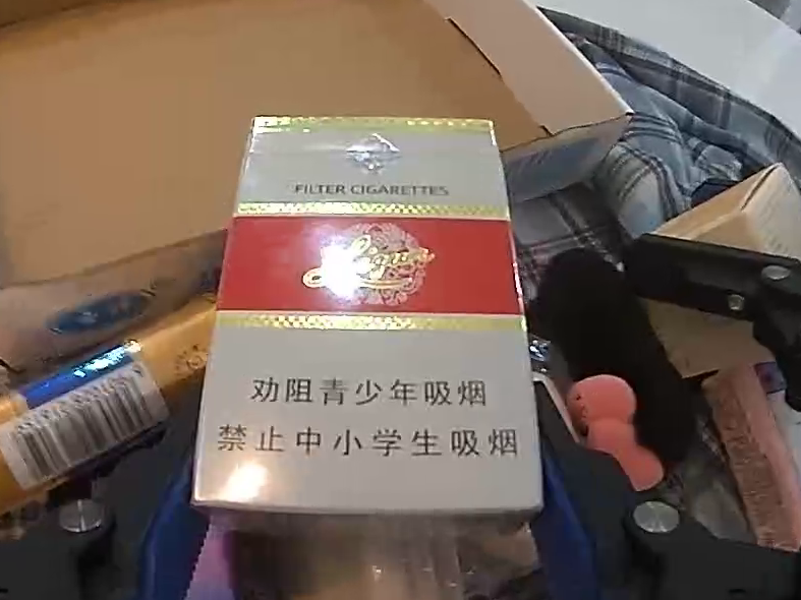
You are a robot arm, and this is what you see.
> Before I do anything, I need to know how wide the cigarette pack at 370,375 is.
approximately 5.2cm
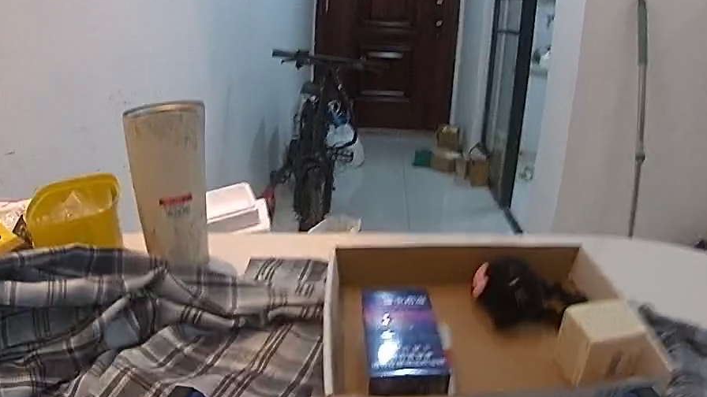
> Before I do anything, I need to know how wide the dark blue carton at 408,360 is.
approximately 4.9cm
